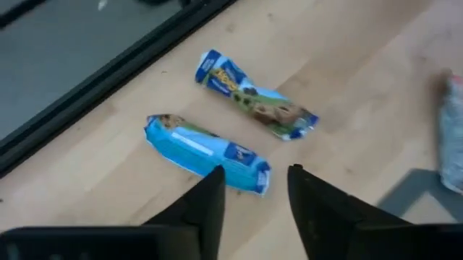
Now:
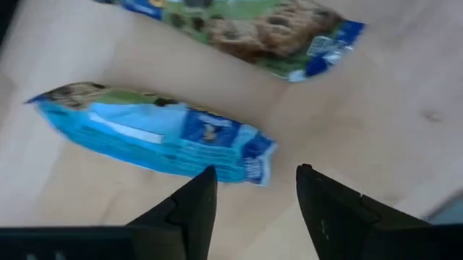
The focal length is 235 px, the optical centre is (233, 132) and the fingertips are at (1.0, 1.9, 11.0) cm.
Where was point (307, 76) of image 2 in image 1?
[290, 138]
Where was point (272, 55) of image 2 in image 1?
[278, 123]
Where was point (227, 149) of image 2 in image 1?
[247, 166]
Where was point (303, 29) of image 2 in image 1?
[294, 114]
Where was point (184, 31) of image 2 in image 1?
[238, 103]
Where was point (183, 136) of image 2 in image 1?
[225, 154]
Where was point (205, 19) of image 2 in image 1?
[251, 100]
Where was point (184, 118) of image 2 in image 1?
[227, 145]
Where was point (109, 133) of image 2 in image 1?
[181, 146]
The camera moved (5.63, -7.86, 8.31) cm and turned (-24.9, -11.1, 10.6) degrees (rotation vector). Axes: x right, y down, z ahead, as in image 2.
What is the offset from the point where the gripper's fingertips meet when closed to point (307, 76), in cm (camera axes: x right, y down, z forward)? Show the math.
In image 1: (290, 138)
Lens distortion: small
Without the rotation = (290, 138) rotated by (24.9, 11.1, -10.6) degrees = (340, 9)
Parallax in y = 9 − 76 = -67 px
Pixels from centre = 9 − 132 = -123 px
Depth = (focal length × move down − pixels from centre × move ahead) / parallax = (235 × (-7.86) − (-123) × 8.31) / (-67) = (-1847.1 − (-1022.13)) / (-67) = -824.97 / (-67) = 12.3 cm
Right of the camera = (x − centre x) × depth / focal length = (307 − 233) × 12.3 / 235 = 3.9 cm
Down from the camera = (y − centre y) × depth / focal length = (76 − 132) × 12.3 / 235 = -2.9 cm
From the fingertips = (right, down, depth) − fingertips = (3.9, -2.9, 12.3) − (1.0, 1.9, 11.0) = (2.9, -4.8, 1.3) cm
Is that point where the fingertips would close? no
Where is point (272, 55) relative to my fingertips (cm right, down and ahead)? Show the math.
In image 1: (278, 123)
Lens distortion: small
Without the rotation = (278, 123) rotated by (24.9, 11.1, -10.6) degrees = (324, -8)
Parallax in y = -8 − 55 = -63 px
Pixels from centre = -8 − 132 = -140 px
Depth = (focal length × move down − pixels from centre × move ahead) / parallax = (235 × (-7.86) − (-140) × 8.31) / (-63) = (-1847.1 − (-1163.4)) / (-63) = -683.7 / (-63) = 10.9 cm
Right of the camera = (x − centre x) × depth / focal length = (272 − 233) × 10.9 / 235 = 1.8 cm
Down from the camera = (y − centre y) × depth / focal length = (55 − 132) × 10.9 / 235 = -3.6 cm
From the fingertips = (right, down, depth) − fingertips = (1.8, -3.6, 10.9) − (1.0, 1.9, 11.0) = (0.8, -5.5, -0.1) cm
Is that point where the fingertips would close? no
